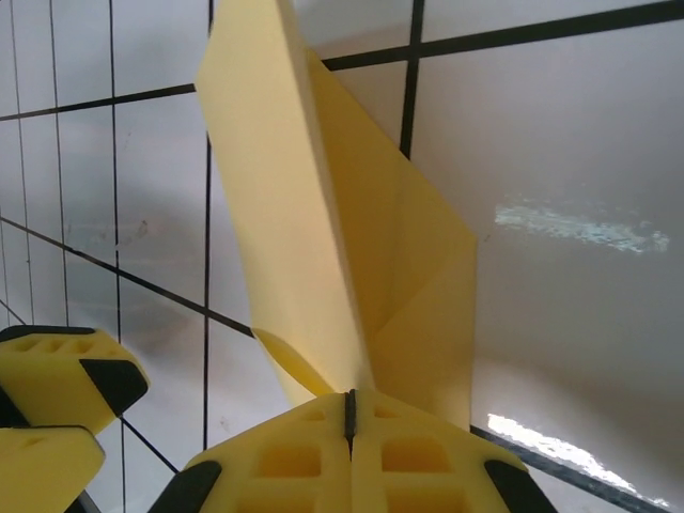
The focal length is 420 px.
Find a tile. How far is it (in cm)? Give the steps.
Location: (160, 133)
Edge pixels: (161, 98), (161, 285)
Size in the image = 285 - 98 = 187 px
Actual size ≈ 9.4 cm
Depth = focal length · actual size / size in the image = 420 · 9.4 / 187 = 21.1 cm
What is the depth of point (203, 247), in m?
0.19
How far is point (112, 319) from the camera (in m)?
0.27
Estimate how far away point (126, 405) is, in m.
0.17
